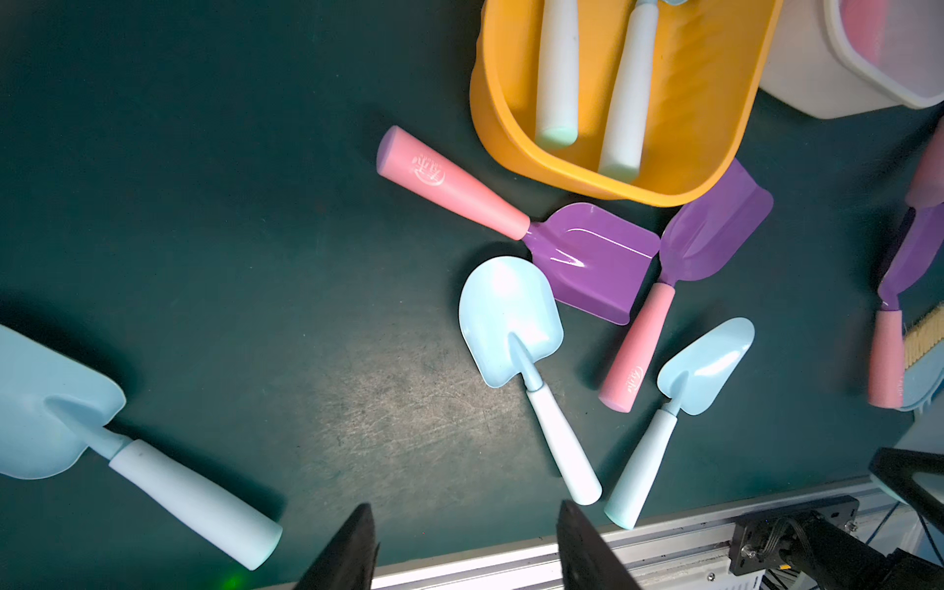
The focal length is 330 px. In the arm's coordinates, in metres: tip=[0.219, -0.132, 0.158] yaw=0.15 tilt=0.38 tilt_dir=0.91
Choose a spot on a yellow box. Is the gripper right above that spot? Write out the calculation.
Yellow box: at (713, 38)
Spot straight below the gripper: (410, 342)
Gap right in the image ≈ 0.195 m
Gap up in the image ≈ 0.185 m
Image right, in the arm's axes = (cos(yaw), sin(yaw)) = (cos(0.15), sin(0.15)) = (0.989, 0.149)
Image up, in the arm's axes = (-sin(yaw), cos(yaw)) = (-0.149, 0.989)
Move = gap right × image right + gap up × image up = 0.195 × (0.989, 0.149) + 0.185 × (-0.149, 0.989) = (0.165, 0.212) m
Target = tip + move = (0.219, -0.132) + (0.165, 0.212) = (0.384, 0.080) m
Length of the move = √(0.165² + 0.212²) = 0.269 m
Lined up (within 0.02 m)? 0.269 ≥ 0.02, so no
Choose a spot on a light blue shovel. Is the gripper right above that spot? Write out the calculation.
Light blue shovel: at (509, 320)
Spot straight below the gripper: (410, 342)
Gap right in the image ≈ 0.070 m
Gap up in the image ≈ 0.013 m
Image right, in the arm's axes = (cos(yaw), sin(yaw)) = (cos(0.15), sin(0.15)) = (0.989, 0.149)
Image up, in the arm's axes = (-sin(yaw), cos(yaw)) = (-0.149, 0.989)
Move = gap right × image right + gap up × image up = 0.070 × (0.989, 0.149) + 0.013 × (-0.149, 0.989) = (0.067, 0.023) m
Target = tip + move = (0.219, -0.132) + (0.067, 0.023) = (0.286, -0.109) m
Length of the move = √(0.067² + 0.023²) = 0.071 m
Lined up (within 0.02 m)? 0.071 ≥ 0.02, so no
